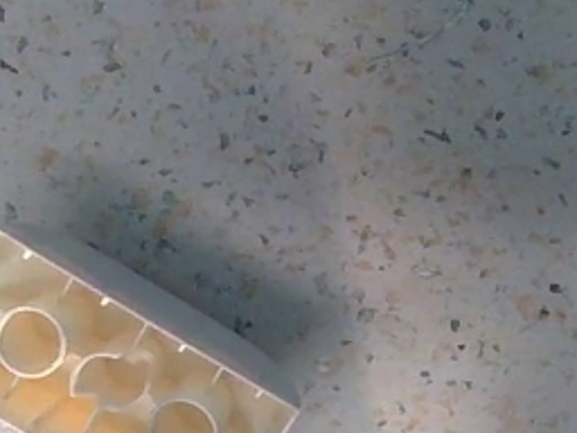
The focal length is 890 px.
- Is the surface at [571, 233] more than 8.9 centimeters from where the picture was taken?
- Yes
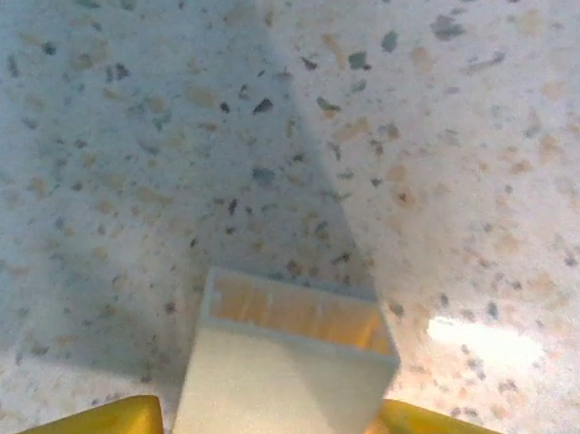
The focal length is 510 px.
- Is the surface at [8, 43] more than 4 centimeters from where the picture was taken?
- Yes
